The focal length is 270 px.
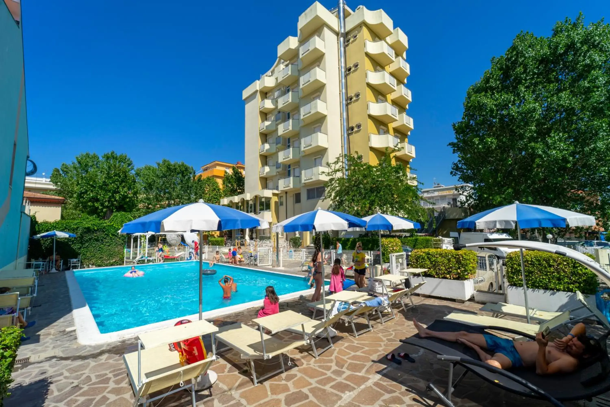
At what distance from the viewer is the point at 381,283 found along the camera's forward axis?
8609mm

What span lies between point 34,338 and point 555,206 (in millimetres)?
25281

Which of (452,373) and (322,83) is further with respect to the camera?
(322,83)

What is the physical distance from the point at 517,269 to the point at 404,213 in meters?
12.9

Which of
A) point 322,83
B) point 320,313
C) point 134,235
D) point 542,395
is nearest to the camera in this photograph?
point 542,395

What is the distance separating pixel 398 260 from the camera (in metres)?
10.8

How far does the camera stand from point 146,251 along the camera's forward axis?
69.5ft

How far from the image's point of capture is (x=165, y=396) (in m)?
3.59

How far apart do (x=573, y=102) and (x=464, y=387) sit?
19.9m

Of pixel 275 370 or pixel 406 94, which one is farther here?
pixel 406 94

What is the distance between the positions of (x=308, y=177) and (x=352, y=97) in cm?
1020

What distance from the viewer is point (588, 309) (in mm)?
4863

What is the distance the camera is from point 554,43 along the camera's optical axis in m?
17.3

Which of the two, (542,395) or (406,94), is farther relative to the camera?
(406,94)

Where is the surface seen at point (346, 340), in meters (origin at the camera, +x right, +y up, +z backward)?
(0.87, -2.83, -5.63)

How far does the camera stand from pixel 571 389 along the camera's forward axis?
9.74 feet

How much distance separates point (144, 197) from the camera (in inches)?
1495

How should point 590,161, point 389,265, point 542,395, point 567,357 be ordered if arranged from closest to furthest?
point 542,395 → point 567,357 → point 389,265 → point 590,161

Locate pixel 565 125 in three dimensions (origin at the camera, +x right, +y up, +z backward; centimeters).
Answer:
(1568, 472, -1645)

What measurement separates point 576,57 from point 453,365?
22858 millimetres

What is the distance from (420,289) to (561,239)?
2569 centimetres

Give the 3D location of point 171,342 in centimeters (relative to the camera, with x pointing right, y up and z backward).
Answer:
(-163, -169, -333)

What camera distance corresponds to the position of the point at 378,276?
9523 millimetres
